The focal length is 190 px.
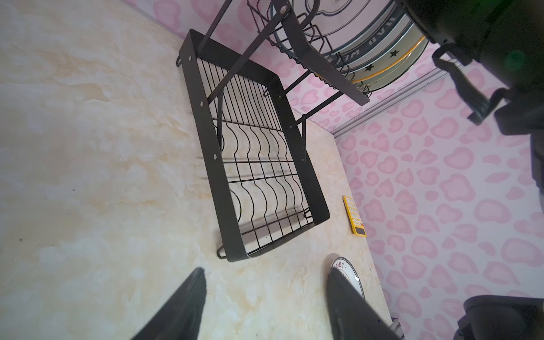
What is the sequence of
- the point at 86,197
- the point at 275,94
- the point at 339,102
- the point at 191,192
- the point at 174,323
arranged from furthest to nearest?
the point at 339,102 > the point at 275,94 > the point at 191,192 > the point at 86,197 > the point at 174,323

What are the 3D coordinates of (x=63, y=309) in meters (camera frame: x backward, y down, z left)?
(-0.186, 0.128, 0.198)

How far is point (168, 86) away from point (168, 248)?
0.911 ft

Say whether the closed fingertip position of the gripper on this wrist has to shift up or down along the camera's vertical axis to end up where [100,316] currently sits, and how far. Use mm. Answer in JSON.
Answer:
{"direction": "down", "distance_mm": 95}

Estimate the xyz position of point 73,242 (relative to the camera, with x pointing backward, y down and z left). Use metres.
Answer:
(-0.207, 0.074, 0.209)

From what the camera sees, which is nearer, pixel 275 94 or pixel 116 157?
pixel 116 157

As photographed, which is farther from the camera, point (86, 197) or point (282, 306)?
point (282, 306)

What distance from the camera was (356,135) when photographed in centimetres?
89.6

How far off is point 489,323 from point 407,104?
0.74 m

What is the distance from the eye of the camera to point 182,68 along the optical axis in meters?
0.38

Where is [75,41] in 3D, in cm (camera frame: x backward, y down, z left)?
(-28.2, -17.9, 28.2)

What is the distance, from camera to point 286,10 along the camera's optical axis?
0.695 feet

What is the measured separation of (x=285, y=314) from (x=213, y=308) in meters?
0.15

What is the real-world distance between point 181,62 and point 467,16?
0.41m

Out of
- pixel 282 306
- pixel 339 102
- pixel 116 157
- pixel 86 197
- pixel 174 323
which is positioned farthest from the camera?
pixel 339 102

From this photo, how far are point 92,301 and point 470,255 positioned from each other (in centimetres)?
90.9

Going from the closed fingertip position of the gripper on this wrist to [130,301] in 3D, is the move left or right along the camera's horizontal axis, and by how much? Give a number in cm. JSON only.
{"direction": "left", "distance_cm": 15.6}

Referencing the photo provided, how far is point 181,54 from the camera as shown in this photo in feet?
1.24

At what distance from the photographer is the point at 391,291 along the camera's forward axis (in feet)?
2.32

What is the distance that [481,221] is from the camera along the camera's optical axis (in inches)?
22.83

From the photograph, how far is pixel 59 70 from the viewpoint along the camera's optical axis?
256 mm

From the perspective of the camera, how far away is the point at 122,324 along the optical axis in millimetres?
210

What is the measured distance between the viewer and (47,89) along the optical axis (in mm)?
240

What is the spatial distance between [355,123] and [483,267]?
615mm

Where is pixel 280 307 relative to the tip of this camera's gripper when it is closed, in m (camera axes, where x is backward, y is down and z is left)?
(-0.262, 0.191, -0.031)

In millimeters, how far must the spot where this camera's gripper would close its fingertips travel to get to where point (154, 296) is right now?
221

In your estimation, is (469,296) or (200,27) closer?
(200,27)
